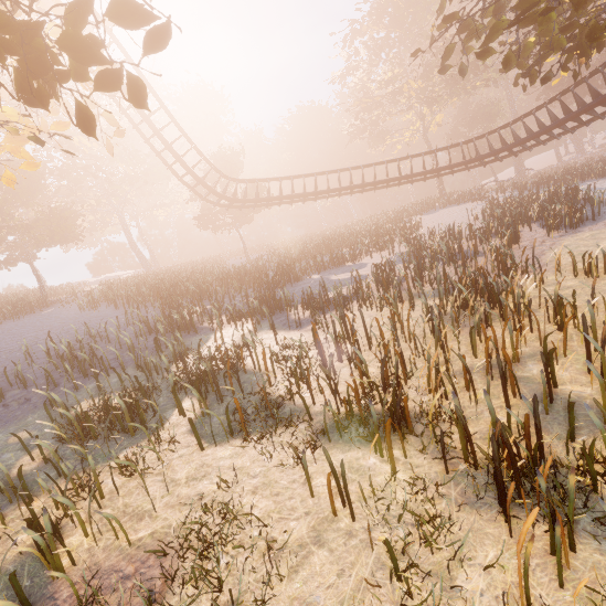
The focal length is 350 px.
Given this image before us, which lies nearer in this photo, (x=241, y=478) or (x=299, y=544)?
(x=299, y=544)

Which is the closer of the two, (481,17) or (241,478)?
(241,478)

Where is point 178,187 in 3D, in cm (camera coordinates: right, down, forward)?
(-1840, -1725, 5181)

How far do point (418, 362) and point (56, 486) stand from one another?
784 cm

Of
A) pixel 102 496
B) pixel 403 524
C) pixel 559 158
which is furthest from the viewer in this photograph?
pixel 559 158

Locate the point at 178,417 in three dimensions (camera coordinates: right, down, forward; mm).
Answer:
(-3031, 2777, 8768)

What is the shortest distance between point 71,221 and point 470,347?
36.3 meters

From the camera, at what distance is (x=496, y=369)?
7.51m

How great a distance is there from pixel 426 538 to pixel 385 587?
0.71 m

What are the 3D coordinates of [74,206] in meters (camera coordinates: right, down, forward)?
(-28.34, -12.02, 43.76)

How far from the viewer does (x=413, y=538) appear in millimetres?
4578

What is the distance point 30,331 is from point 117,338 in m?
10.7

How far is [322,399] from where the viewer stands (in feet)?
26.6

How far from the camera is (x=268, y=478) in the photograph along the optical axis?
20.4 ft

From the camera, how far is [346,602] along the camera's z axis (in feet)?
13.4

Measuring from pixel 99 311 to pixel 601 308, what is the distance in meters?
24.3

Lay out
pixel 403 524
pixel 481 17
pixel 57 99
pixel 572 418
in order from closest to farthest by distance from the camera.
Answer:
pixel 57 99 → pixel 403 524 → pixel 572 418 → pixel 481 17

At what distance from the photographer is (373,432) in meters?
5.99

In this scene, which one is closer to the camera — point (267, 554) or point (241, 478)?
point (267, 554)

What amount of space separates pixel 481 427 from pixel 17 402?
13.1 meters

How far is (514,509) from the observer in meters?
4.57

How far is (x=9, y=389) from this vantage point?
40.7 ft

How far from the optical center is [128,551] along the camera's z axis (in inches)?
215
